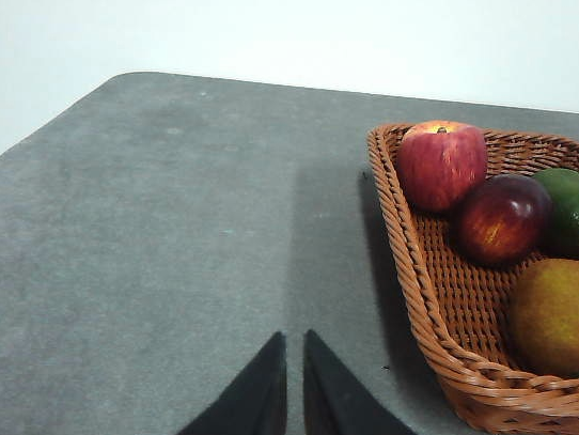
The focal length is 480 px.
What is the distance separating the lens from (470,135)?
14.67 inches

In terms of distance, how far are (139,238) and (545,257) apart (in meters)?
0.303

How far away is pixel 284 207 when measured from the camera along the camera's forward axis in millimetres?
421

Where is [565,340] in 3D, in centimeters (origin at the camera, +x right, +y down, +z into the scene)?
(14.0, 6.3, 24.5)

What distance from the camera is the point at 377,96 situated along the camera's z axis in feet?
2.357

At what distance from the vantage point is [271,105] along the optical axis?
65.2 cm

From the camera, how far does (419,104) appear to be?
0.702 m

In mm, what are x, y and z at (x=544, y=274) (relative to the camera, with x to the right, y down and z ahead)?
(145, 32, 275)

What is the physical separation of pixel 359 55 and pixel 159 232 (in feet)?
1.495

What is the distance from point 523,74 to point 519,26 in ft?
0.225

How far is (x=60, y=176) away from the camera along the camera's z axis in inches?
17.41

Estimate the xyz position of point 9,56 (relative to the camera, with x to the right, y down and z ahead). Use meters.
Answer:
(-0.400, -0.230, 0.706)

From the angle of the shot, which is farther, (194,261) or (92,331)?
(194,261)

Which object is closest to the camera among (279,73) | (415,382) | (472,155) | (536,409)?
(536,409)

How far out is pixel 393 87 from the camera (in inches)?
28.52

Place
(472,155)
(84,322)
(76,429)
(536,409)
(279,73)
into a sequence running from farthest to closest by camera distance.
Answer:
(279,73)
(472,155)
(84,322)
(76,429)
(536,409)

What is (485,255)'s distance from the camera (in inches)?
12.95

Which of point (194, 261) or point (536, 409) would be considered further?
point (194, 261)

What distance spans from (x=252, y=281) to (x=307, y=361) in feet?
0.745

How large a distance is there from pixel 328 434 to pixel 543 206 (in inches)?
11.53

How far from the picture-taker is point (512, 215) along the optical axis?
317mm

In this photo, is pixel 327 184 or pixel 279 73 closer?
pixel 327 184

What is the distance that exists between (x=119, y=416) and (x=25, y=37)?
644 mm
